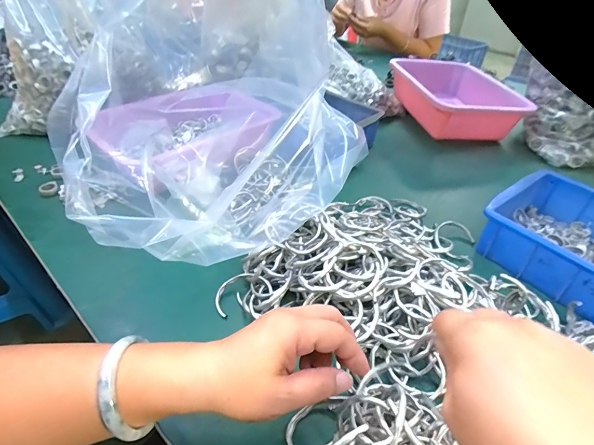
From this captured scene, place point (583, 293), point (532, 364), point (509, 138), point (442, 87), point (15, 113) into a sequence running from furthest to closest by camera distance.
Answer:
point (442, 87) > point (509, 138) > point (15, 113) > point (583, 293) > point (532, 364)

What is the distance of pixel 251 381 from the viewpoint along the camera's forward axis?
22.3 centimetres

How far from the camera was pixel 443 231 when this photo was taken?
1.685ft

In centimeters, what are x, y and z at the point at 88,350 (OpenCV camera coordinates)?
(-14.8, 9.1, 25.0)

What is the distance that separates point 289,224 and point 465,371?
11.78 inches

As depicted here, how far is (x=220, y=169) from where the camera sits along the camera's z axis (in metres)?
0.545

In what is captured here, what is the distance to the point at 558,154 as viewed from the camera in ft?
2.173

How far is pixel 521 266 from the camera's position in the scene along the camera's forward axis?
44.5 cm

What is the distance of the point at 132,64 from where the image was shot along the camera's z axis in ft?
2.039

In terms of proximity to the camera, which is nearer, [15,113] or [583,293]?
[583,293]

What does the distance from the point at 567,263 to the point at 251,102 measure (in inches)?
19.32

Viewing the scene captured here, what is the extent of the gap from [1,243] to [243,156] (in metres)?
0.812

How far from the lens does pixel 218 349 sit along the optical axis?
0.240 m

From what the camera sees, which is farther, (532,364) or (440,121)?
(440,121)

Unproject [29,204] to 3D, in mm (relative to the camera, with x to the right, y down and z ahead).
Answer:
(-409, -27, 539)

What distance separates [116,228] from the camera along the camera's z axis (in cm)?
30.0

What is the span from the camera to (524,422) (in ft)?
0.466

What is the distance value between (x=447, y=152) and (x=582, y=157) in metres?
0.234

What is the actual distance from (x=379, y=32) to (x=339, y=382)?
4.010 ft

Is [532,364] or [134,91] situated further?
[134,91]

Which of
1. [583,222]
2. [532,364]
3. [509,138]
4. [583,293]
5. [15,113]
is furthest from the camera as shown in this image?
[509,138]

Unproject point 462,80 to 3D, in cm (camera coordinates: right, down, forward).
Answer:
(41.2, -35.4, 87.7)

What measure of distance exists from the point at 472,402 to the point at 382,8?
137.3cm
